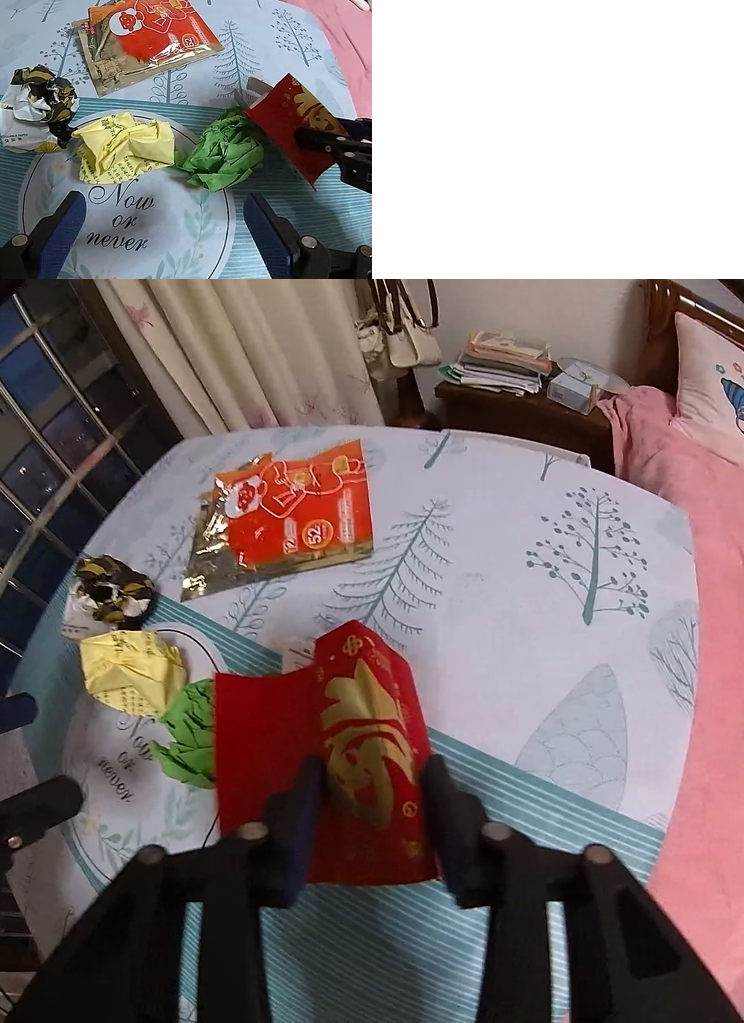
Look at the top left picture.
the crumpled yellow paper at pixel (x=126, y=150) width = 0.08 m
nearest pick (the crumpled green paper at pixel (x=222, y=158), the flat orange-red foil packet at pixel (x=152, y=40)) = The crumpled green paper
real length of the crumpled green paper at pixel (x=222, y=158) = 0.07 m
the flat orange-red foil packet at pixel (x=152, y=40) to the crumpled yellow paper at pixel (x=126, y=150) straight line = 0.14 m
